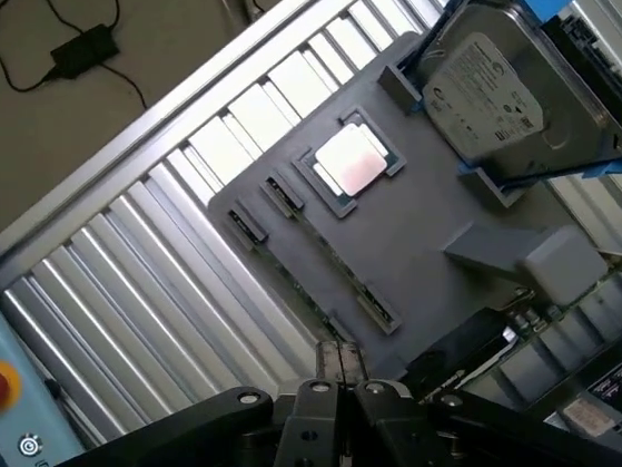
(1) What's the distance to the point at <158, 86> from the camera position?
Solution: Roughly 116.4 cm
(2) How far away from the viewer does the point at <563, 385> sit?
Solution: Roughly 32.8 cm
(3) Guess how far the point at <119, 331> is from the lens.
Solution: Roughly 34.4 cm
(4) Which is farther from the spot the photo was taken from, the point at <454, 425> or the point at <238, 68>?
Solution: The point at <238, 68>
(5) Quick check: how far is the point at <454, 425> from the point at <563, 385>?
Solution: Roughly 28.6 cm
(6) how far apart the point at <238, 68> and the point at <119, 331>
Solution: Roughly 22.8 cm
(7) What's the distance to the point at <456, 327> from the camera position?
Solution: Roughly 33.6 cm
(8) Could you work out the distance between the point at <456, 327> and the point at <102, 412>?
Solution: Roughly 28.7 cm
